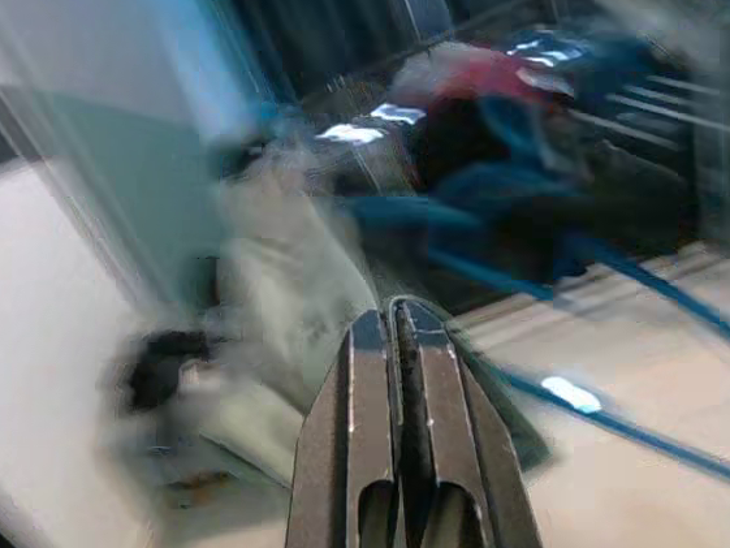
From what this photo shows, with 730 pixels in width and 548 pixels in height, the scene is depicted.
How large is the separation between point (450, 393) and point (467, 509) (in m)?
0.017

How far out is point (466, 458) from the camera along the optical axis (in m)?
0.073

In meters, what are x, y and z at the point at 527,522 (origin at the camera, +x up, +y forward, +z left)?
(-0.031, 0.068, -0.021)

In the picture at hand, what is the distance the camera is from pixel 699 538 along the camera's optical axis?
877 millimetres

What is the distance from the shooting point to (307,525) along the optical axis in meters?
0.064

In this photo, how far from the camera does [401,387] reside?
0.083 meters

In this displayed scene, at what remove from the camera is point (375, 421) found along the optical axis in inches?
2.99

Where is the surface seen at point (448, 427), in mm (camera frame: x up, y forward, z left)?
(-22, 76, -12)

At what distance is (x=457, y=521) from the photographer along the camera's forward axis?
7.0 cm

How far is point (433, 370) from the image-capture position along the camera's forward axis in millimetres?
84

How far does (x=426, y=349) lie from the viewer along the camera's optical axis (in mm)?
88

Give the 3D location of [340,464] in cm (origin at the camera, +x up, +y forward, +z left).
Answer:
(-2.5, 7.0, 0.3)

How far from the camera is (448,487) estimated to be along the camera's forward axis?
7.0 centimetres

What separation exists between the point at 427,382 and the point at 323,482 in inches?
0.87
